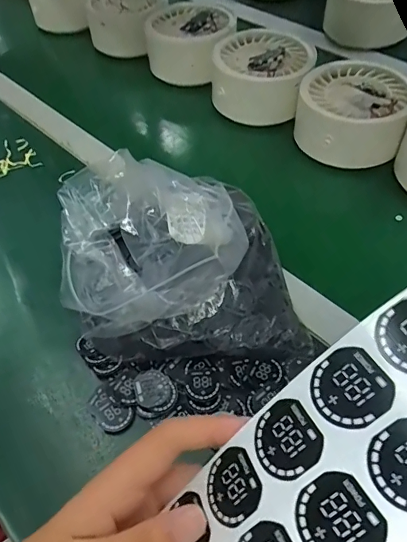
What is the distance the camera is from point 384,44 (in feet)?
2.36

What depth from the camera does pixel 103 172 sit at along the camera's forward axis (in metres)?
0.42

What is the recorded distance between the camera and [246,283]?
0.40m

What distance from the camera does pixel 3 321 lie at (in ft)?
1.49

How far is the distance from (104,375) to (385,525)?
288 millimetres

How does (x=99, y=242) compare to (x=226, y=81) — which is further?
(x=226, y=81)

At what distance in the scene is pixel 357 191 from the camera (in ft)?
2.00

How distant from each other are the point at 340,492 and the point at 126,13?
2.500 feet

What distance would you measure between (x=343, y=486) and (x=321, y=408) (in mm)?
28

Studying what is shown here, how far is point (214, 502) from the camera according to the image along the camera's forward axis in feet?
0.62

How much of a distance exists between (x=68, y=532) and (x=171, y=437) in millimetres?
63

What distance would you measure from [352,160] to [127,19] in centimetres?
43.0

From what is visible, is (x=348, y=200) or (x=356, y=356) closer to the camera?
(x=356, y=356)

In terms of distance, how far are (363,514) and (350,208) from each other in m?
0.52

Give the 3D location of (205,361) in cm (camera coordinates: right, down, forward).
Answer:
(0.1, 8.0, 39.1)

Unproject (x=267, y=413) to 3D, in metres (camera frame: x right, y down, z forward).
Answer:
(0.027, 0.061, 0.188)

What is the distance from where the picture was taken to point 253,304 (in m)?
0.39

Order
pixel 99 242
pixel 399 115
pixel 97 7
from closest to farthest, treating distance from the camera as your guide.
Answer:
1. pixel 99 242
2. pixel 399 115
3. pixel 97 7

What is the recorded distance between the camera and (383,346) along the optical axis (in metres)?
0.17

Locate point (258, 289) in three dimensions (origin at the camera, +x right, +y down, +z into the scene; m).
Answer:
(0.049, 0.016, 0.399)

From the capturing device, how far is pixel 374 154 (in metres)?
0.55

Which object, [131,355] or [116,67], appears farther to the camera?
[116,67]

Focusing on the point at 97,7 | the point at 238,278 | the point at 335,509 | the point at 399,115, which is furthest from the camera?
the point at 97,7
